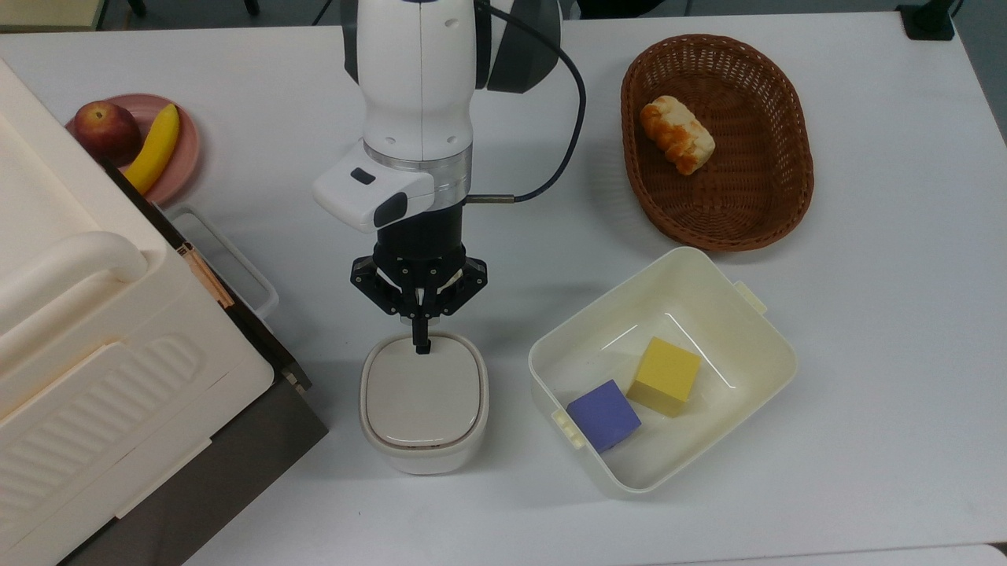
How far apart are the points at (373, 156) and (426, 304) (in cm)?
17.3
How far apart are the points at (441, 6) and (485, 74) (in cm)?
12.5
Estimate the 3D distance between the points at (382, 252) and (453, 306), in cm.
8.9
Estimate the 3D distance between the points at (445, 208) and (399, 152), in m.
0.077
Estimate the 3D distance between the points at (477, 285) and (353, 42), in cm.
23.8
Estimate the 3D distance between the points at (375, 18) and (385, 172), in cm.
11.3
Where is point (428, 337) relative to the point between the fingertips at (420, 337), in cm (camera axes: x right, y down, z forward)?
0.9, -0.1, -0.9
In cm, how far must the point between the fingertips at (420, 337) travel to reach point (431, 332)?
2.0
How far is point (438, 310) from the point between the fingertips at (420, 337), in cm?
4.8
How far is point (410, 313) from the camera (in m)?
0.670
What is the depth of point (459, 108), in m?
0.515
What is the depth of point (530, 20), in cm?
55.9
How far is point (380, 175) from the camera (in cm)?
53.2
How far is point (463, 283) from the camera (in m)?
0.650
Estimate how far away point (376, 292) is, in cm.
65.0
